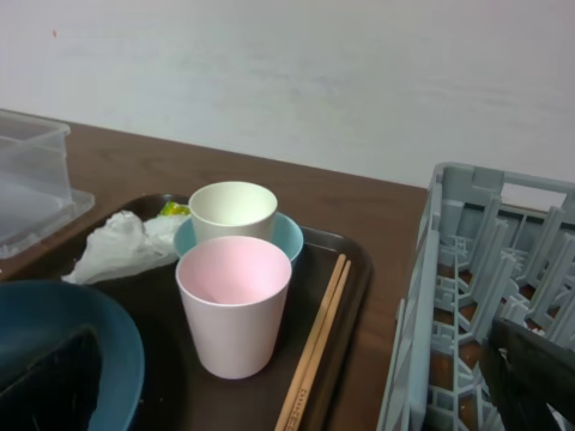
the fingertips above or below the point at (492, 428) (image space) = above
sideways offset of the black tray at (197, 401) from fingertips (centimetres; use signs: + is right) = -6.1
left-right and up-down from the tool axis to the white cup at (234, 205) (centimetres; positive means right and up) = (-4.8, -7.0)
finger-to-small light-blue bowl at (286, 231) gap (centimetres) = 28.5
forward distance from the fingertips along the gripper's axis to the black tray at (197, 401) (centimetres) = 11.6
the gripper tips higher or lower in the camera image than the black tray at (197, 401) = higher
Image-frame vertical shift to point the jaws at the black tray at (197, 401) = down
